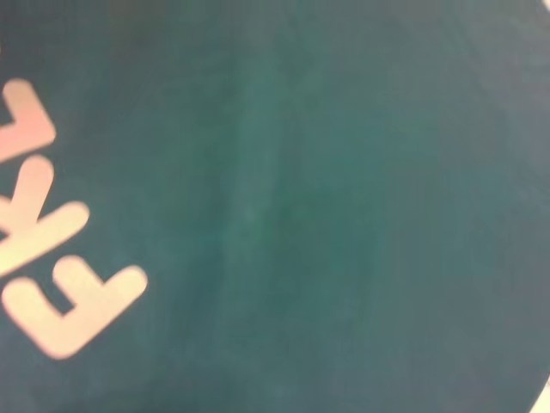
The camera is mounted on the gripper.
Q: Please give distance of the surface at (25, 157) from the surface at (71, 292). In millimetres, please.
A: It's about 59 mm.
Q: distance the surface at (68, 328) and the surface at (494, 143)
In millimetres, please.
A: approx 311 mm
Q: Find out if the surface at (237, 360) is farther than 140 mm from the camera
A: yes
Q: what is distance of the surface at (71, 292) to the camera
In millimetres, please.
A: Looks like 206 mm.
